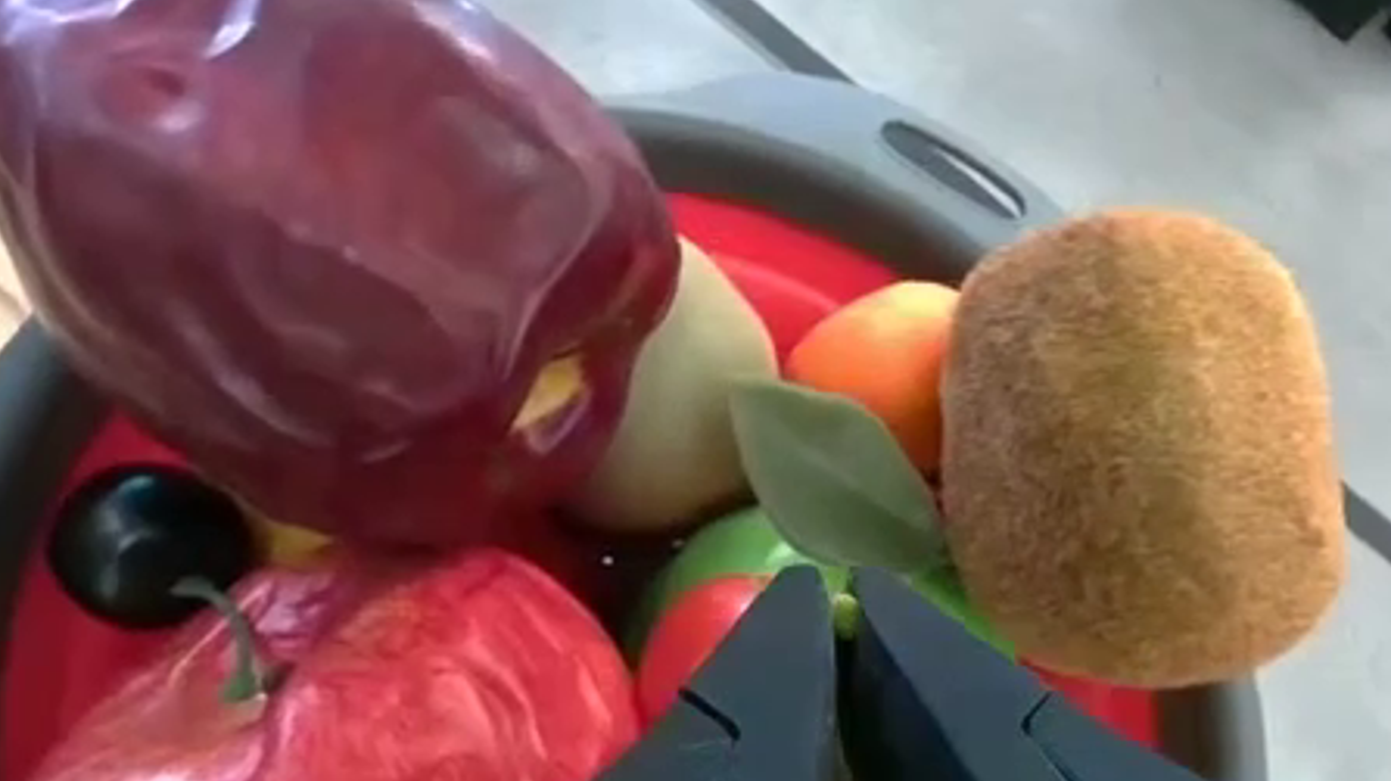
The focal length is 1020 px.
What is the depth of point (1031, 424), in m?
0.142
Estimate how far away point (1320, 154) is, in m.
2.014
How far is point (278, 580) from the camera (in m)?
0.131
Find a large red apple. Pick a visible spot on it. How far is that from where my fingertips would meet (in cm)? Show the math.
Where the fingertips would meet: pixel (860, 622), depth ≈ 10.9 cm
Large red apple: pixel (430, 707), depth ≈ 10.9 cm
Forward = object depth - fingertip depth = 10.9 - 10.9 = 0.0 cm
Right of the fingertips ≈ -4.6 cm
Down from the fingertips ≈ 0.9 cm
Total distance = √(forward² + right² + down²) = √(0.0² + (-4.6)² + 0.9²) = 4.7 cm
